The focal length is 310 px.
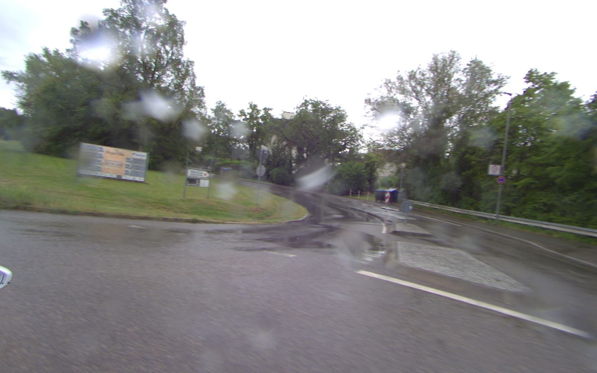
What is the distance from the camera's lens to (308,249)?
25.7 feet

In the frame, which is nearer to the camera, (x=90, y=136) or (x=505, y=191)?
(x=505, y=191)

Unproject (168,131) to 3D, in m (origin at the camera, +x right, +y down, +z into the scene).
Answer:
(-19.26, -8.95, 44.93)

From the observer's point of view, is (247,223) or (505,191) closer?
(247,223)

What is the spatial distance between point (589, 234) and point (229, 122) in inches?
2440

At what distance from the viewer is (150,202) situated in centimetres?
1266

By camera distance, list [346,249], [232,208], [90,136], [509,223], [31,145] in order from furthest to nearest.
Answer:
[31,145], [90,136], [509,223], [232,208], [346,249]

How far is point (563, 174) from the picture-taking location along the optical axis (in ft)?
52.7

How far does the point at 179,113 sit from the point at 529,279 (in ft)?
136

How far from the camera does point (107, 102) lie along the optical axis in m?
32.3

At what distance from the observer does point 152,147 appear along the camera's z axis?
141ft

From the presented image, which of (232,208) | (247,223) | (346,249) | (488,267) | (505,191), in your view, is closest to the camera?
(488,267)

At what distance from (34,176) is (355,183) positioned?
32.0 metres

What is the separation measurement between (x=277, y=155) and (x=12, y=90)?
44001 millimetres

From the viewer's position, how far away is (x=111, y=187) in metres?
15.2

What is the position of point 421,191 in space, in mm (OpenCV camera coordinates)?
(11675, -289, 29463)

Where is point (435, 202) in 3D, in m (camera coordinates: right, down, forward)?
(12.09, 0.68, 27.40)

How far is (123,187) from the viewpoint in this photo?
1572 centimetres

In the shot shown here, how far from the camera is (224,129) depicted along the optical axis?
211 feet

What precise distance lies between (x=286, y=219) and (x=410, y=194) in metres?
20.8

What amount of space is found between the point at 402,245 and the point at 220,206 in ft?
30.2

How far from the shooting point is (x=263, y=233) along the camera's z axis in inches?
374

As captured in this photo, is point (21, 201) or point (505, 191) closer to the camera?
point (21, 201)
